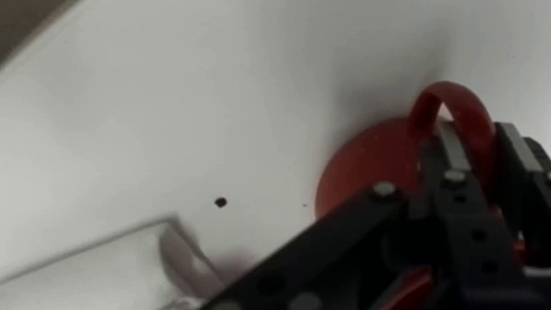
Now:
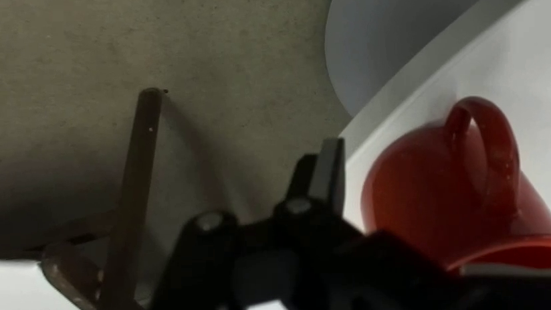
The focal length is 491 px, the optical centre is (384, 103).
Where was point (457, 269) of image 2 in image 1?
moved
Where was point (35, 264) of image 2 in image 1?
out of view
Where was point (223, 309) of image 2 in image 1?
on the gripper
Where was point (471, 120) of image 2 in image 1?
moved
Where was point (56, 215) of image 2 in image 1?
out of view
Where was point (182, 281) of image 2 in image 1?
on the gripper
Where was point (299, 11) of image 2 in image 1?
out of view
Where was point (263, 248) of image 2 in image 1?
on the gripper
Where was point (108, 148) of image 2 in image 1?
out of view
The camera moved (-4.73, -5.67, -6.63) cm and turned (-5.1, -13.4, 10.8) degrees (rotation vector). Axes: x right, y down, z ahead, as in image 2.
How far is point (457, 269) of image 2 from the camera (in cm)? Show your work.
Match in image 1: it moved, so can't triangulate
Estimated depth ~ 16.7 cm
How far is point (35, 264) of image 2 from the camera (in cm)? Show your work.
Match in image 1: out of view, so can't triangulate
Estimated depth ~ 63.7 cm
